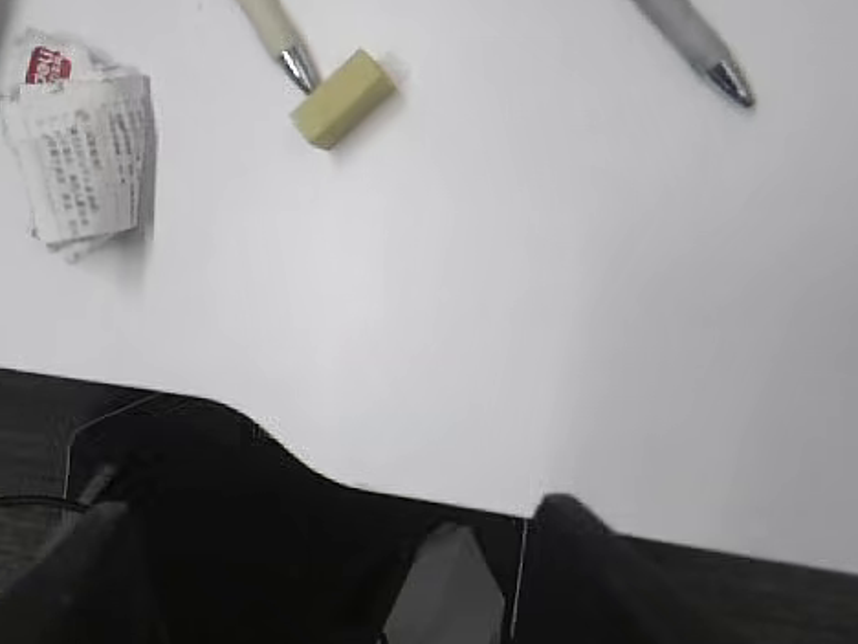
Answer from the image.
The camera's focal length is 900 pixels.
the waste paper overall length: 8 centimeters
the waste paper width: 5 centimeters
